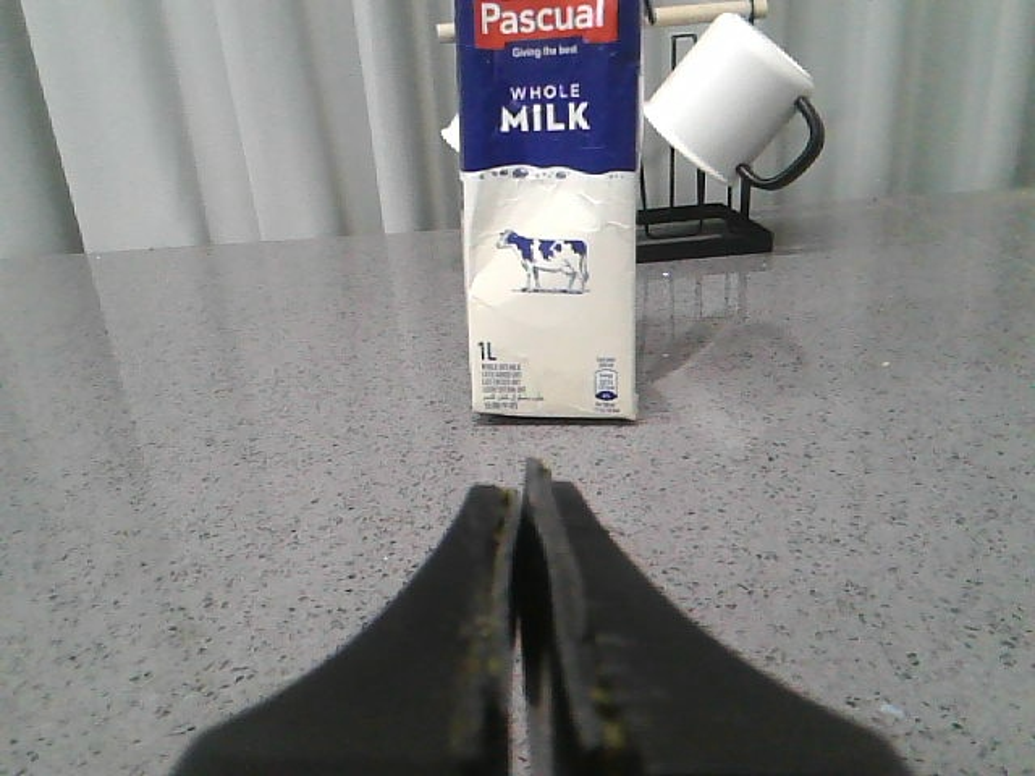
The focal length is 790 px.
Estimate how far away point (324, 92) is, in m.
0.735
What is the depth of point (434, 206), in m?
0.776
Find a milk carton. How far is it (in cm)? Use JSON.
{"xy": [547, 68], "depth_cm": 30.7}
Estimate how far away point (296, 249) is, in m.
0.730
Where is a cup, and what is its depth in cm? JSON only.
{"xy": [735, 89], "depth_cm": 53.4}
